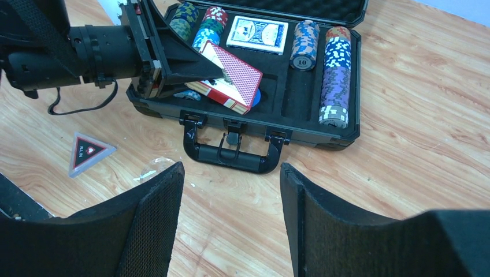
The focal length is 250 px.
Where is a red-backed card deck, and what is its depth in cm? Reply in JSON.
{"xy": [231, 89], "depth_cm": 32.5}
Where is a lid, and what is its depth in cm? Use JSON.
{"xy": [341, 12], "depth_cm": 42.4}
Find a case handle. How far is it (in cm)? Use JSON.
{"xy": [218, 156], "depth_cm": 34.5}
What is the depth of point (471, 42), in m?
0.469
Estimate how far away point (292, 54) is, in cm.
37.7
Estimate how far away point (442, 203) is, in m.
0.344
